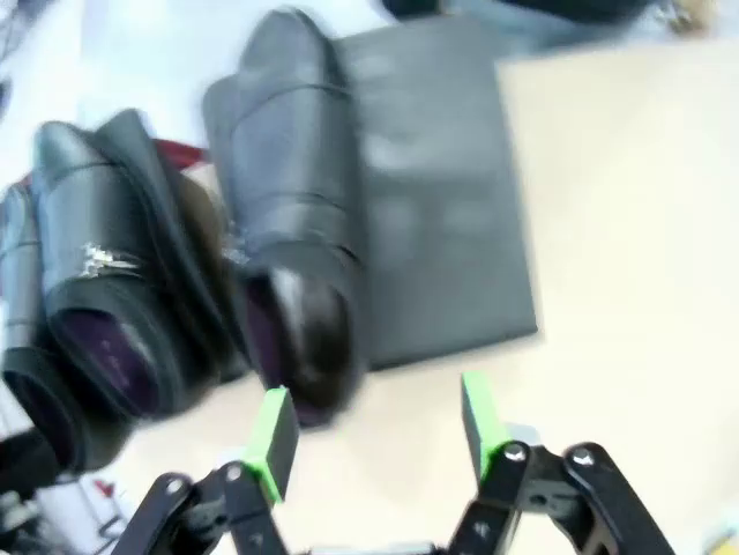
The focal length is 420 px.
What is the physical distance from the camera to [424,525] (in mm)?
381

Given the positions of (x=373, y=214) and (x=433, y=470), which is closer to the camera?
(x=373, y=214)

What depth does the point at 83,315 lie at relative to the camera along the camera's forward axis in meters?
0.232

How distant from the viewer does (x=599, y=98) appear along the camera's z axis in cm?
33.4

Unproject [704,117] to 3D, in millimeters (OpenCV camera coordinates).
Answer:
(354, -176, 315)

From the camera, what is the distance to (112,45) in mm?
1223

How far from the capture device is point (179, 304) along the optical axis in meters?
0.279

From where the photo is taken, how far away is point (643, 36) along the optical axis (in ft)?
1.198

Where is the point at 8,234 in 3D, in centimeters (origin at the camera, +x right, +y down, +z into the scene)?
(-31.9, -4.5, 27.2)

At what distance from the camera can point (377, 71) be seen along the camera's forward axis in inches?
10.09

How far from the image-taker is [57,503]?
1606mm

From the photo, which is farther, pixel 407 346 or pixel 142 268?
pixel 407 346

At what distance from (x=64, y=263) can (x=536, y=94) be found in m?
0.411

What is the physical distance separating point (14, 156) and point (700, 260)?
7.385ft

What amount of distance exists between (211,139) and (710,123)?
47.8cm

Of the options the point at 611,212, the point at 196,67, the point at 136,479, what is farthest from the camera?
the point at 196,67

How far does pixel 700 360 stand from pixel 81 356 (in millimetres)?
547
